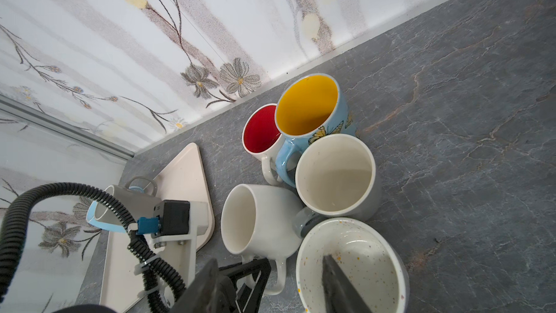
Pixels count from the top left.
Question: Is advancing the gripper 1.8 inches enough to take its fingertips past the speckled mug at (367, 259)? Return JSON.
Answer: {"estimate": false}

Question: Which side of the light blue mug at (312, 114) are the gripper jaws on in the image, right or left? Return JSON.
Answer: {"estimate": "left"}

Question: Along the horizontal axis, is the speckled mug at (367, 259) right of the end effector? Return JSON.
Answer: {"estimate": true}

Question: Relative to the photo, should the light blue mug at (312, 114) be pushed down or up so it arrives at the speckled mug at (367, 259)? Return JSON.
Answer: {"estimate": "down"}

